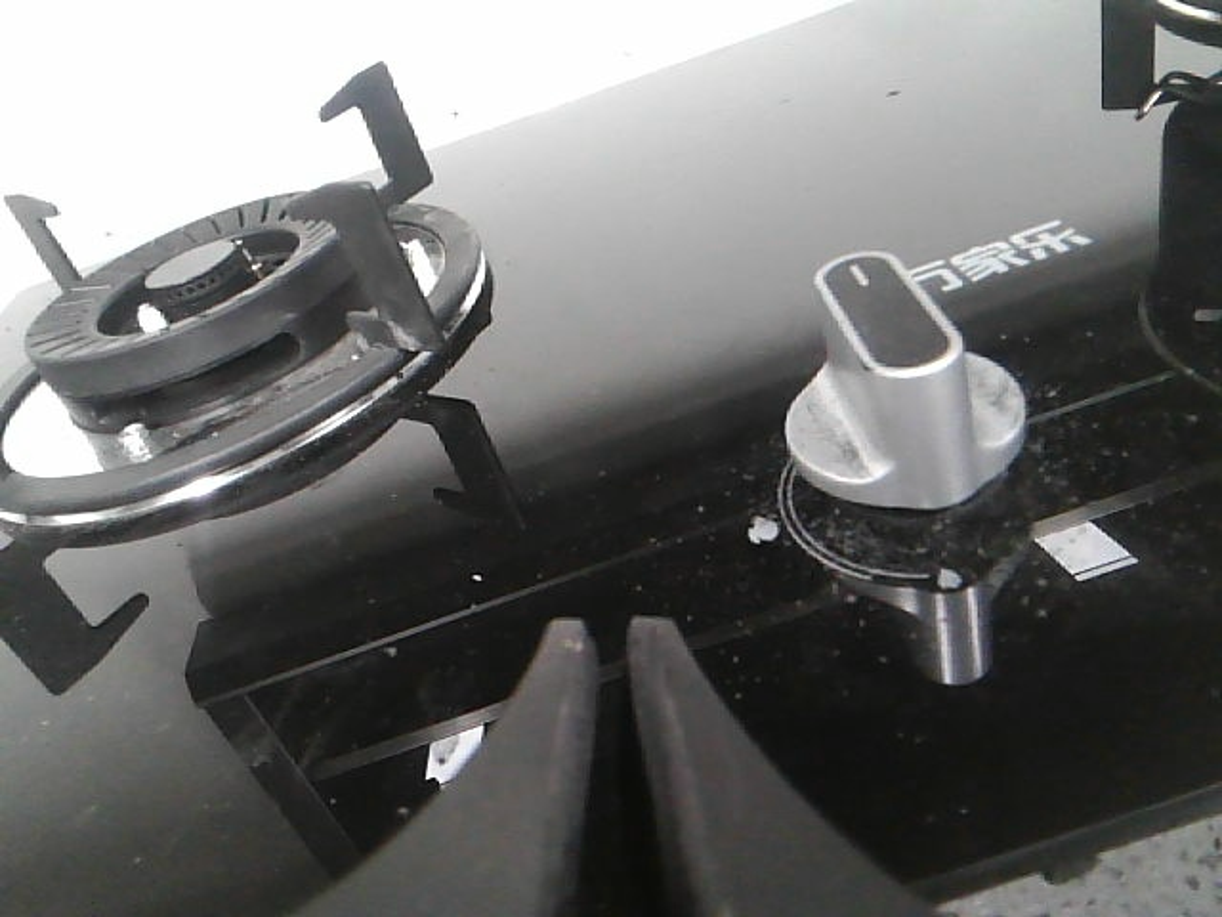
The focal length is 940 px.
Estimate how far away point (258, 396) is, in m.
0.287
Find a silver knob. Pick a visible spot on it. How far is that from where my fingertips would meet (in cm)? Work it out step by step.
Where the fingertips would meet: at (609, 687), depth ≈ 11.6 cm
Silver knob: at (905, 421), depth ≈ 15.6 cm
Forward = object depth - fingertip depth = 15.6 - 11.6 = 4.0 cm
Right of the fingertips ≈ 4.9 cm
Down from the fingertips ≈ -3.3 cm
Total distance = √(forward² + right² + down²) = √(4.0² + 4.9² + (-3.3)²) = 7.1 cm
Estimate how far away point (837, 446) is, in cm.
17.6
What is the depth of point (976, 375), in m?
0.179
